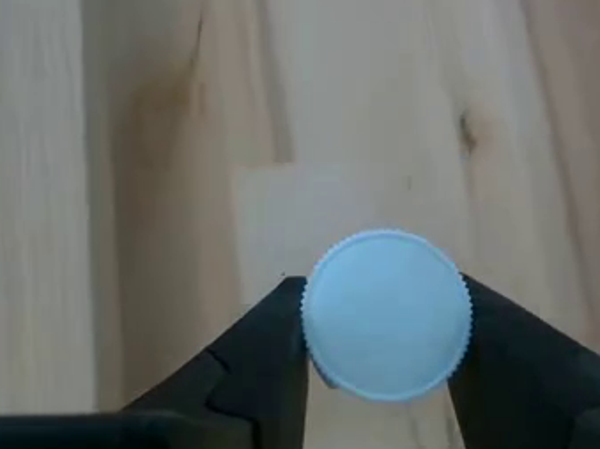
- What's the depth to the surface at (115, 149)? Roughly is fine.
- 189 mm
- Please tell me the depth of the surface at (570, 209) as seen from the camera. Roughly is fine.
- 159 mm
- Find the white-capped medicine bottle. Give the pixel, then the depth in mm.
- (386, 315), 89 mm
